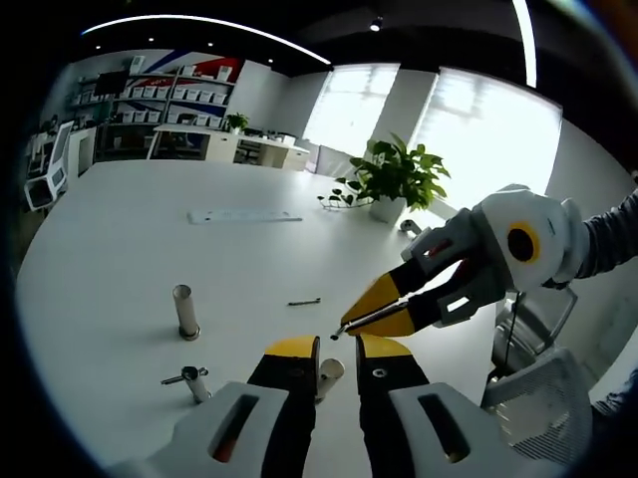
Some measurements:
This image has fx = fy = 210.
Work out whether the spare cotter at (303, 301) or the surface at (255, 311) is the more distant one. the spare cotter at (303, 301)
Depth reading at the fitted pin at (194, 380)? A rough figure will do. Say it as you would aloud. ninety-nine millimetres
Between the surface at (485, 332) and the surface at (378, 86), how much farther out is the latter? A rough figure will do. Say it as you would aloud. two thousand three hundred sixty-four millimetres
